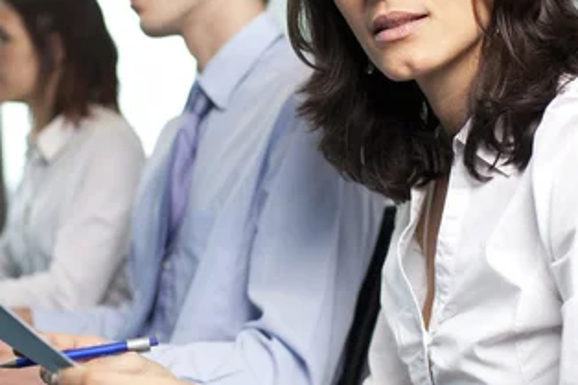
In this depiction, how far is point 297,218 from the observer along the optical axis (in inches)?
53.9

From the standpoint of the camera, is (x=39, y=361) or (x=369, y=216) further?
(x=369, y=216)

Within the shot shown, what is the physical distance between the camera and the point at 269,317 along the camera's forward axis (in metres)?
1.31

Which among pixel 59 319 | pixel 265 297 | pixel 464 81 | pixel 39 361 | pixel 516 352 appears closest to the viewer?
pixel 39 361

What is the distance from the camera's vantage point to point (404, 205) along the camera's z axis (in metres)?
1.21

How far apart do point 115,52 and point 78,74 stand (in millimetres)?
144

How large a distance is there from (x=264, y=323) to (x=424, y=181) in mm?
297

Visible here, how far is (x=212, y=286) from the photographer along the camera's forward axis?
4.77 feet

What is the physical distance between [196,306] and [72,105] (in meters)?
1.45

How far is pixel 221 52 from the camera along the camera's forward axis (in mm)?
1741

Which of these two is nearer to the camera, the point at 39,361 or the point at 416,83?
the point at 39,361

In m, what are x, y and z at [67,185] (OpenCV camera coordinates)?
(-0.57, -0.02, 2.54)

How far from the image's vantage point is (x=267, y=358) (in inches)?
50.5

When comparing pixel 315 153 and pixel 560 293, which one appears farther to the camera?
pixel 315 153

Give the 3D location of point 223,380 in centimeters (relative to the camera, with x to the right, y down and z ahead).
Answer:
(-8, 23, 125)

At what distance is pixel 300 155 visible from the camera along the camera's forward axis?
142cm

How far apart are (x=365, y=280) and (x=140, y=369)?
0.59 metres

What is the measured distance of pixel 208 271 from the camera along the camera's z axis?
4.81ft

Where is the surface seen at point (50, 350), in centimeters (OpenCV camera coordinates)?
(-17, 11, 70)

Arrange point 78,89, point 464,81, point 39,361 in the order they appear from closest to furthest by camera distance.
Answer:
point 39,361
point 464,81
point 78,89

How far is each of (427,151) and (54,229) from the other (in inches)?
64.6

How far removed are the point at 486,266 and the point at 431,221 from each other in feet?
0.76

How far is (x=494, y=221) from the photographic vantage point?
92cm
